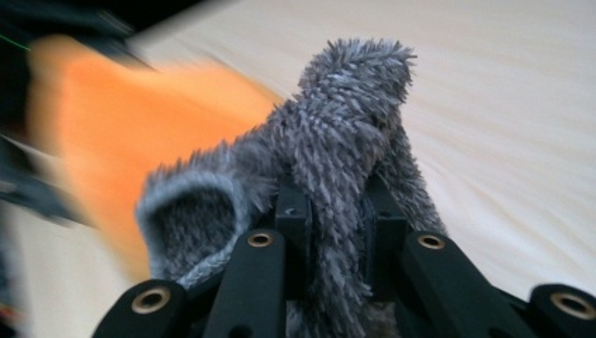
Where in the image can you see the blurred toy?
(106,141)

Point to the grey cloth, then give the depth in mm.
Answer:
(345, 133), 83 mm

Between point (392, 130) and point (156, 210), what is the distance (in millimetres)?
78

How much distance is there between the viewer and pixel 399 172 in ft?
0.322

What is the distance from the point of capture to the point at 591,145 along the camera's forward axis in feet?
0.637

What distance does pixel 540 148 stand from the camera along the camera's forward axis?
200mm

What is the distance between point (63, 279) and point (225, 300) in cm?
21.7

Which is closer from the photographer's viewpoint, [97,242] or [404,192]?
[404,192]

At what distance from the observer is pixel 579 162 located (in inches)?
7.39

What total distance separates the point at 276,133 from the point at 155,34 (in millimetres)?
501

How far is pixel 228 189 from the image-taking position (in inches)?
3.51

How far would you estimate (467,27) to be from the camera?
1.039ft

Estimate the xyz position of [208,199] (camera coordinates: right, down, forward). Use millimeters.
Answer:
(-27, 9, 93)

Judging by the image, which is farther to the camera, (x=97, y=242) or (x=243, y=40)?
(x=243, y=40)

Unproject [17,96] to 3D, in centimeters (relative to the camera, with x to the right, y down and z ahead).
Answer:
(-15.6, -4.0, 16.9)

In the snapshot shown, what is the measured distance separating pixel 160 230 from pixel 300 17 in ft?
1.294

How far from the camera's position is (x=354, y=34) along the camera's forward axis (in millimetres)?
354

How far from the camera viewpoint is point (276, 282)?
5.7 cm
